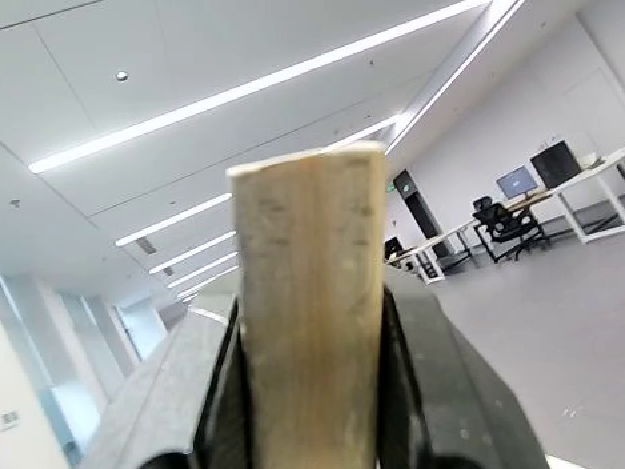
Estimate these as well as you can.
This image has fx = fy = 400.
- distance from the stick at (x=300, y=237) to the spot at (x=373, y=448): 4.1 centimetres.
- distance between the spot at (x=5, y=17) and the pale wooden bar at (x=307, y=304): 221.0 centimetres.
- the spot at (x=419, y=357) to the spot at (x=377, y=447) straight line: 2.4 centimetres.
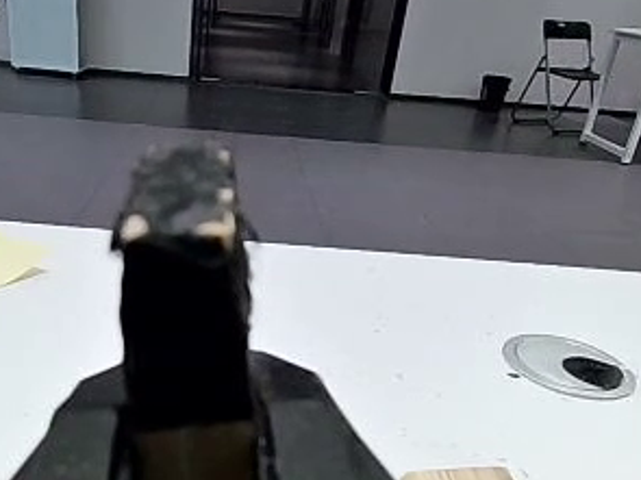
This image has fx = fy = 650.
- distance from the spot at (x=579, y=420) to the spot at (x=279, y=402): 23.6 centimetres.
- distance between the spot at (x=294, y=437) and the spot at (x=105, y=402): 2.2 centimetres.
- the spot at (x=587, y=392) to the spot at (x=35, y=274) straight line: 26.7 centimetres.
